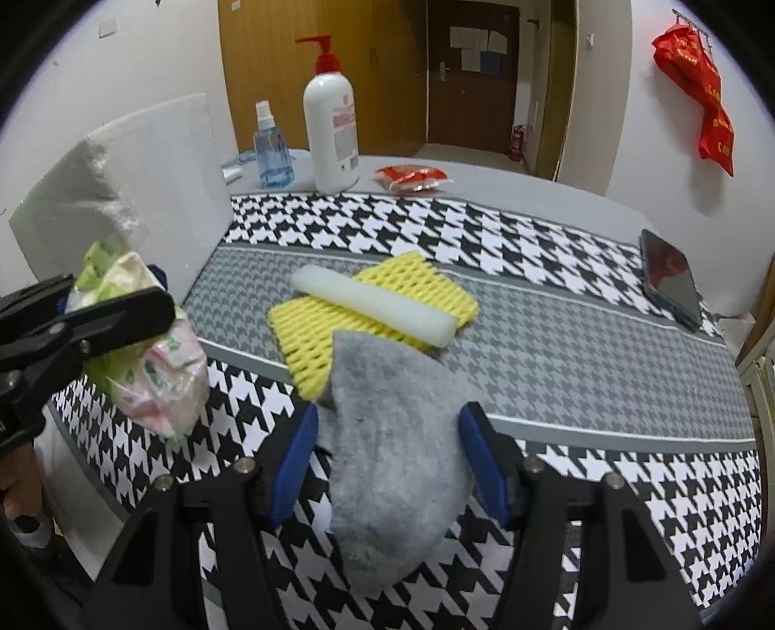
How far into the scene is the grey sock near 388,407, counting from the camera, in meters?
About 0.113 meters.
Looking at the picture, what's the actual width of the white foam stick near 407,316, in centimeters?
The white foam stick near 407,316: about 1.8 centimeters.
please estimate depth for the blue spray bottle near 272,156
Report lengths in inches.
It's roughly 13.0 inches from the lens.
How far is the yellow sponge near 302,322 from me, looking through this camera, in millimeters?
Depth: 167 millimeters.
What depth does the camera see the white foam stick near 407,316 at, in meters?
0.155 meters from the camera.
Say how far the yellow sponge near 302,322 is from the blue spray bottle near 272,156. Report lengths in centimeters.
Around 30.0 centimeters, point to point.
